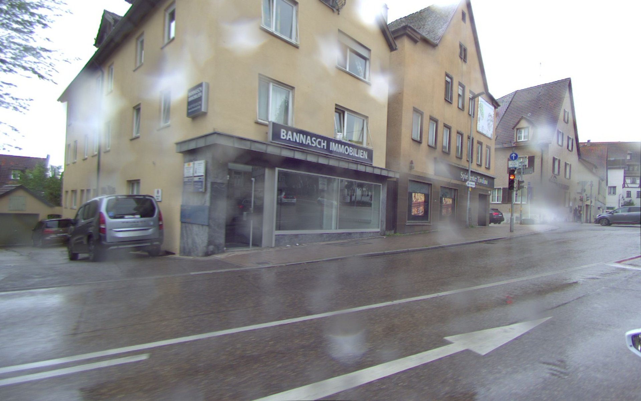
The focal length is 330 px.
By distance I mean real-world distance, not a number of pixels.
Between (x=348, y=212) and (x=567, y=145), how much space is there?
121 feet

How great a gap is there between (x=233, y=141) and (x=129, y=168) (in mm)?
7412

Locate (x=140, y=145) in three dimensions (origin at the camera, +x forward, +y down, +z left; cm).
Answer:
(1272, -212, 706)

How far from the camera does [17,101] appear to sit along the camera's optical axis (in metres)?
11.2

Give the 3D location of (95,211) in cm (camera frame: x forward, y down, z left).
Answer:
(887, 23, 612)

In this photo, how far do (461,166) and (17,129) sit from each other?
72.0 feet

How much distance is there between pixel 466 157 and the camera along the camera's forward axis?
20911mm

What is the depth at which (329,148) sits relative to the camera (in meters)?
11.8

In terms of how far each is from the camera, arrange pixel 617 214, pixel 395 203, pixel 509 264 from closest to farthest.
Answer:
pixel 509 264, pixel 395 203, pixel 617 214

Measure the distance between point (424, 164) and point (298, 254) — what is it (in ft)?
37.8

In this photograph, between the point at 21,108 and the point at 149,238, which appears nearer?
the point at 149,238

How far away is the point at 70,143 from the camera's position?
22.9 metres

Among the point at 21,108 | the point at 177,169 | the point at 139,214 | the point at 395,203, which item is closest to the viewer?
the point at 139,214

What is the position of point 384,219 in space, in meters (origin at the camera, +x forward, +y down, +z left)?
(15.45, 0.72, -2.87)

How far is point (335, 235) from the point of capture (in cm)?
1255

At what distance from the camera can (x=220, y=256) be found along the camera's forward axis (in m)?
8.30

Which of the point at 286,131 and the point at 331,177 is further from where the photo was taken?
the point at 331,177

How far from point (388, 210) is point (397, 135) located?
352 centimetres

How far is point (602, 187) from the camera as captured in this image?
193 ft

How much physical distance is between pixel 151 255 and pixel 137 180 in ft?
15.2

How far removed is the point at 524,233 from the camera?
49.2 feet

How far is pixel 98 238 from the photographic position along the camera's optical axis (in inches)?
350

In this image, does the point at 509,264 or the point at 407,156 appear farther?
the point at 407,156
